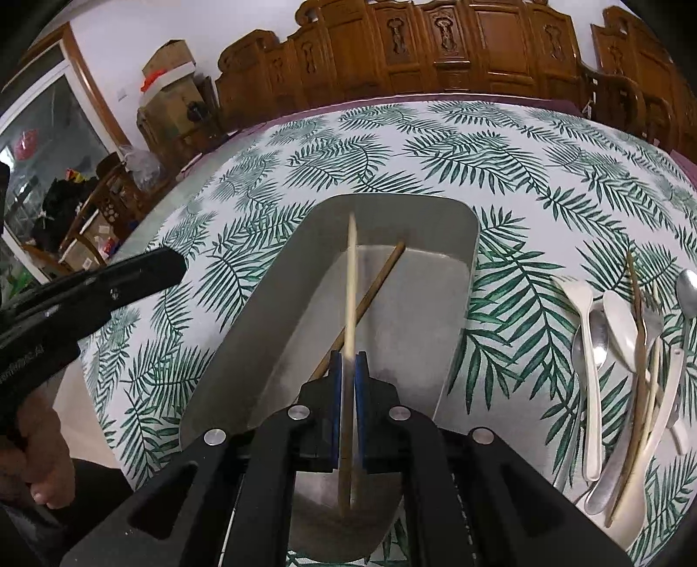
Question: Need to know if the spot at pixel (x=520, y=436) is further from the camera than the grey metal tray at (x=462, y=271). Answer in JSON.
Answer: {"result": false}

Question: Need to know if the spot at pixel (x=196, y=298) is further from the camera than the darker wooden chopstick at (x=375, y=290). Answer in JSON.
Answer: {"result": true}

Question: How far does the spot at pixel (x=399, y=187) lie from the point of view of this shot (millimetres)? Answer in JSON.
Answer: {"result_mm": 278}

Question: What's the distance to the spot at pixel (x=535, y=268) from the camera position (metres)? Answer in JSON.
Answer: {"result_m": 0.170}

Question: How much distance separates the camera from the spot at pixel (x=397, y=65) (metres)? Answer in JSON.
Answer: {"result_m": 0.861}

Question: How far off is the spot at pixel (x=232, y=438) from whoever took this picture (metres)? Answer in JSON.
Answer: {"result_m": 0.068}

